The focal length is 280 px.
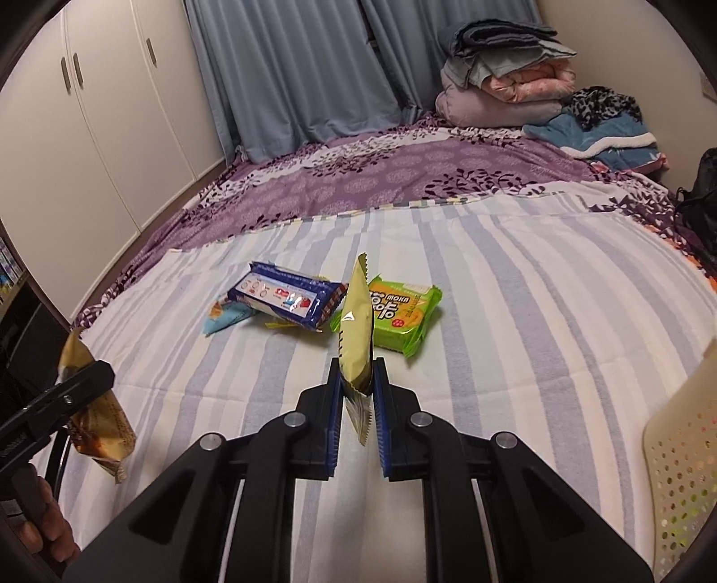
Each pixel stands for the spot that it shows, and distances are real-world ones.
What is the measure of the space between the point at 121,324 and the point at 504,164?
1039mm

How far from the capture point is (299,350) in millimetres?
242

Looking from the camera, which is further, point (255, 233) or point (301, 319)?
point (255, 233)

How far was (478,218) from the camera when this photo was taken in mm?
371

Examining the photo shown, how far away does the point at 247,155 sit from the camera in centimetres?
128.6

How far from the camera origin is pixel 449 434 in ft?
0.23

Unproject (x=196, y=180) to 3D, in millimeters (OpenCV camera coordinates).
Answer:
(-775, -553, 1071)

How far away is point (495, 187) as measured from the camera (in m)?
0.56

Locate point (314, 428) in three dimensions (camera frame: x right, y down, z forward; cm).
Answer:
(-1.3, 4.1, 7.8)

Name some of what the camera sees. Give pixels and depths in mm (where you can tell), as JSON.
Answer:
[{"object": "small yellow snack packet", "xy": [356, 332]}, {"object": "cream perforated basket", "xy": [681, 471]}, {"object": "blue biscuit pack", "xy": [287, 301], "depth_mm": 236}, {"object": "green packet", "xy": [399, 314], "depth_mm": 213}]

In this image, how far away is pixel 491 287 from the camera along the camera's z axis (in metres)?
0.24

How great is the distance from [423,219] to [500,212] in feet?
0.50

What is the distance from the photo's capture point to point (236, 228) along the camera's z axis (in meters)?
0.73

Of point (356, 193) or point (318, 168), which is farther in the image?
point (318, 168)

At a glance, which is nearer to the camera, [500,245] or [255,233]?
[500,245]

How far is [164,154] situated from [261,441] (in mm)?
1290

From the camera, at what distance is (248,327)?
0.940 feet

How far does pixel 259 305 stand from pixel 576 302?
0.976 ft
